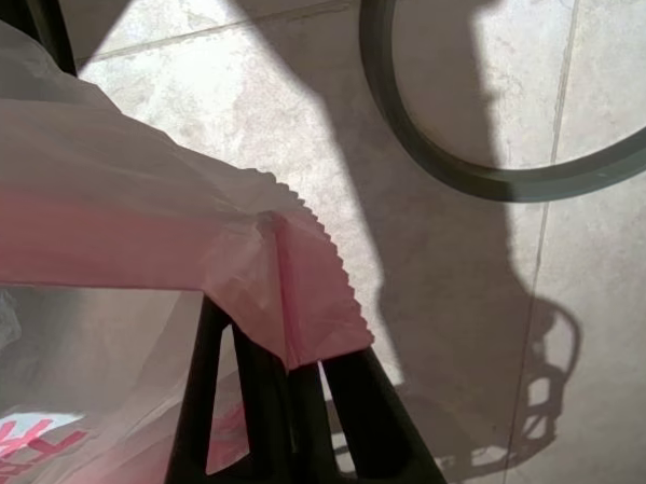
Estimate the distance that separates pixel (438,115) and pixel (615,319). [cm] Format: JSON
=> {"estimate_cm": 26.8}
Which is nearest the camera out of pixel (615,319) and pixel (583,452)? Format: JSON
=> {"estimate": "pixel (615,319)"}
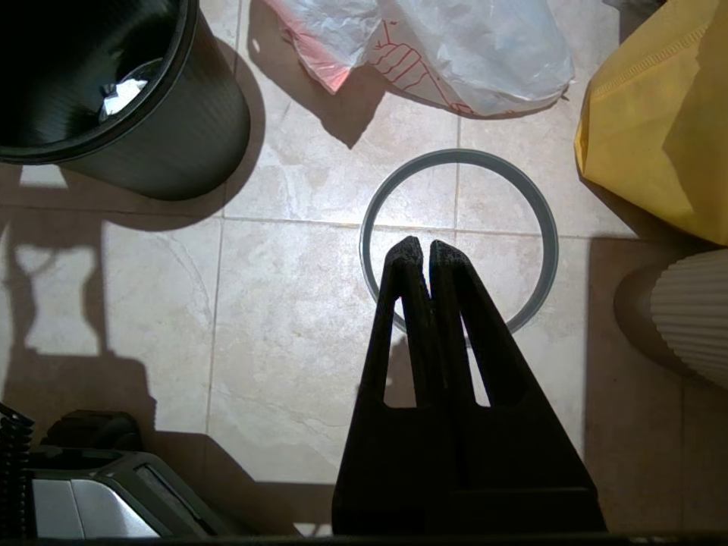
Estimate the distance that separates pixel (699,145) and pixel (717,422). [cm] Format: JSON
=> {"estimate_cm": 36.7}
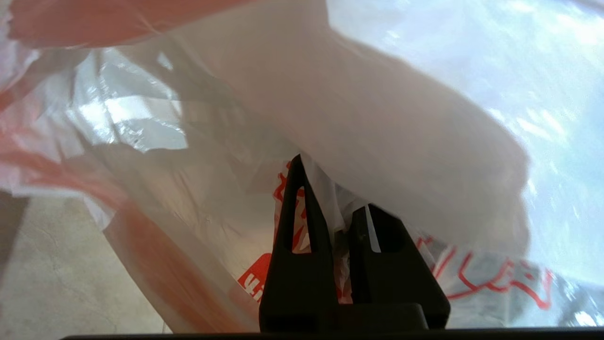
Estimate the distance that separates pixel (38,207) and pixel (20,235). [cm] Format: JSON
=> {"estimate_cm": 4.9}
